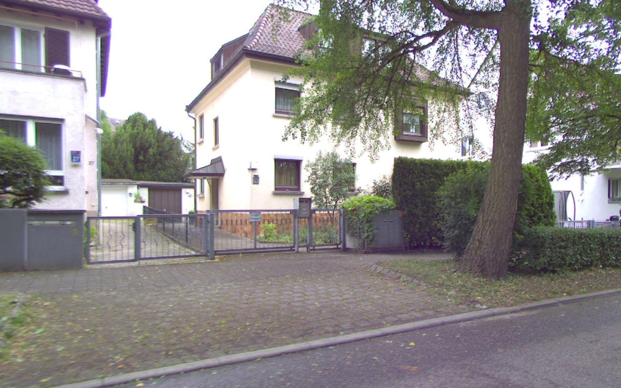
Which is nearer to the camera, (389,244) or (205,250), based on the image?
(205,250)

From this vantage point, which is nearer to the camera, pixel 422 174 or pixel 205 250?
pixel 205 250

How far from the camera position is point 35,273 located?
7417mm

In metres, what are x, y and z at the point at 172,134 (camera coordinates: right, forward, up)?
(-12.92, 38.98, 5.39)

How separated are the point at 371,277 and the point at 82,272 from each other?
17.4 ft

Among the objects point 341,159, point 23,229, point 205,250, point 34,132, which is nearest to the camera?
point 23,229

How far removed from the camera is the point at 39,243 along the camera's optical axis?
311 inches

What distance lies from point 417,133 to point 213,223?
37.4ft

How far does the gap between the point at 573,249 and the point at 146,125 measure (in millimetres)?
35431

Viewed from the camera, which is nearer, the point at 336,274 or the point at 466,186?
the point at 336,274

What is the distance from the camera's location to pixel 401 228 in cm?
1207

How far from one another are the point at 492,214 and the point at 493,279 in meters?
1.08

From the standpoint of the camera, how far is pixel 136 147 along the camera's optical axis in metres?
36.4

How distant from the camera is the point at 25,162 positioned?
794cm

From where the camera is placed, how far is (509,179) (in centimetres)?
700

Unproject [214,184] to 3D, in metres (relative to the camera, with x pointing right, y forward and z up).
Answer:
(-4.65, 19.97, 0.42)

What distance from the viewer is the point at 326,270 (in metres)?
8.18

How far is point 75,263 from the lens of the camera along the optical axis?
8.16m

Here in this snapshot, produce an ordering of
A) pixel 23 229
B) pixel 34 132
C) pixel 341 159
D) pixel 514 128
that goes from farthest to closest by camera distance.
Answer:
pixel 341 159 > pixel 34 132 > pixel 23 229 > pixel 514 128

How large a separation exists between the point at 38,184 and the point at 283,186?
28.7 feet

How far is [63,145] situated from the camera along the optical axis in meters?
11.6

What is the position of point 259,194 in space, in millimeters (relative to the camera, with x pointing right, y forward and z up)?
(-1893, 15299, -22)

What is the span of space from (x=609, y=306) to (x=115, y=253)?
35.3 ft
